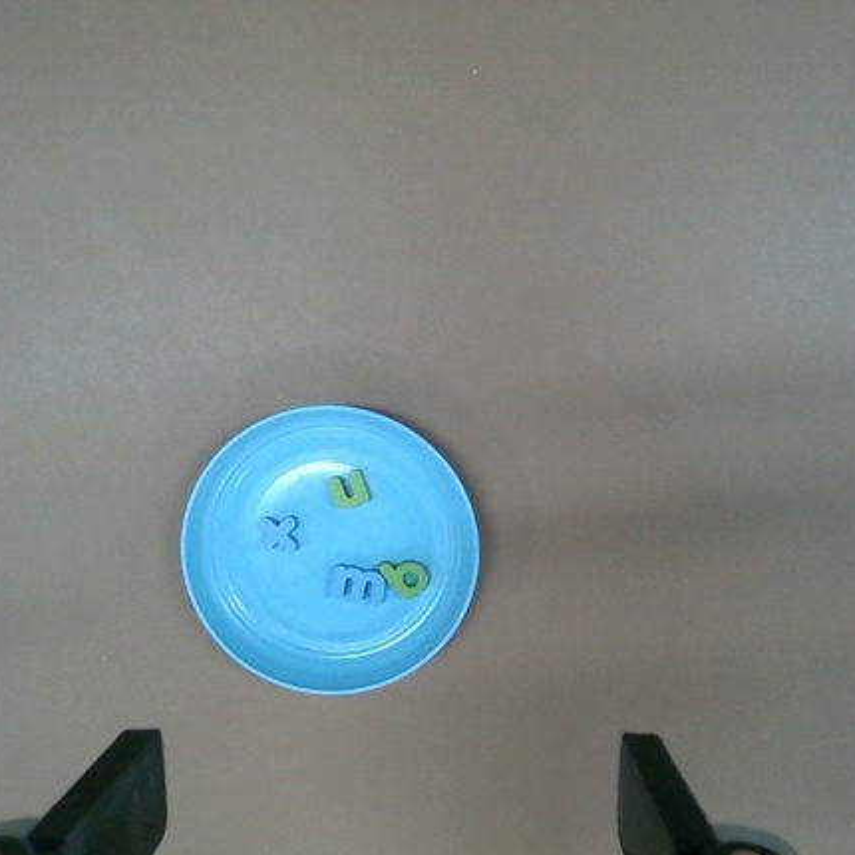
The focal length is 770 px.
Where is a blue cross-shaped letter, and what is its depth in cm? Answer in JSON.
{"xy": [277, 531], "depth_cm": 53.4}
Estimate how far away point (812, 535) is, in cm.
55.1
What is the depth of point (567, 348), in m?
0.526
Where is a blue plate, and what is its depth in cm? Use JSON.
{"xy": [329, 527], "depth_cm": 53.8}
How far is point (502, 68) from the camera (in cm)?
49.5
